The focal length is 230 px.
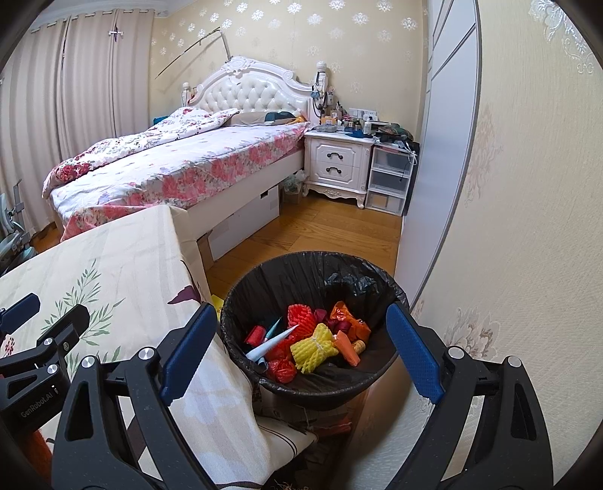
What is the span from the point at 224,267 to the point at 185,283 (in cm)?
101.6

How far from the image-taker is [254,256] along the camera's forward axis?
4.328 ft

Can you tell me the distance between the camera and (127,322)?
0.656ft

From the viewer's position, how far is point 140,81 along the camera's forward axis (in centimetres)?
195.7

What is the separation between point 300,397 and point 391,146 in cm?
168.5

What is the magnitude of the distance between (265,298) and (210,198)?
0.785m

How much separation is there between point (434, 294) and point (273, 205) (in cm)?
135.5

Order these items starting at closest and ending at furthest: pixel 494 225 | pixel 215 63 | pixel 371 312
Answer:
pixel 494 225 → pixel 371 312 → pixel 215 63

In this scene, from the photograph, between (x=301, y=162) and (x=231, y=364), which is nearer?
(x=231, y=364)

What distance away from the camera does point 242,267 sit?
1237 mm

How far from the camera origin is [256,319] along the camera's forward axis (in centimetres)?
37.4

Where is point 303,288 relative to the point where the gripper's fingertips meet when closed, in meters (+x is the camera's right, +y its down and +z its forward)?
(0.001, 0.044, 0.285)

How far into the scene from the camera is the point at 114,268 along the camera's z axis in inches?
10.70

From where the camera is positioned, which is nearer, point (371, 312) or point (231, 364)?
point (231, 364)

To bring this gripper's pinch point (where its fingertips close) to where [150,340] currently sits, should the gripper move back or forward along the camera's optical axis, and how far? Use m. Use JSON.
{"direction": "forward", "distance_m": 0.059}

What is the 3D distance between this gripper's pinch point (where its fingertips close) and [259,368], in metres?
0.180

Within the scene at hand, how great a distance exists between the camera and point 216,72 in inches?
77.42

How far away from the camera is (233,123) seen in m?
1.845

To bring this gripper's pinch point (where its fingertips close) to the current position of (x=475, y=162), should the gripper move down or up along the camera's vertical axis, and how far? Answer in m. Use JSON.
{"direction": "up", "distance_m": 0.160}

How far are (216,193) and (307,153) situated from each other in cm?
96.5

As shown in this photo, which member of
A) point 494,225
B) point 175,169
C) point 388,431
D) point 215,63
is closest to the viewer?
point 494,225

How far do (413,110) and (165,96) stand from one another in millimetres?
3185

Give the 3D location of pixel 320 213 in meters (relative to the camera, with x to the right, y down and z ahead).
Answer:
(0.132, -0.229, 1.744)

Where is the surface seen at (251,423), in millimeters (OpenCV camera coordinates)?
(-40, 141, 139)

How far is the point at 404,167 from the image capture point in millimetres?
1567

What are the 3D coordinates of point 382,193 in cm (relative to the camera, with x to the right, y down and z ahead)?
(63.2, -39.6, 174.3)

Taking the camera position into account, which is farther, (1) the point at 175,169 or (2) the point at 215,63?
(2) the point at 215,63
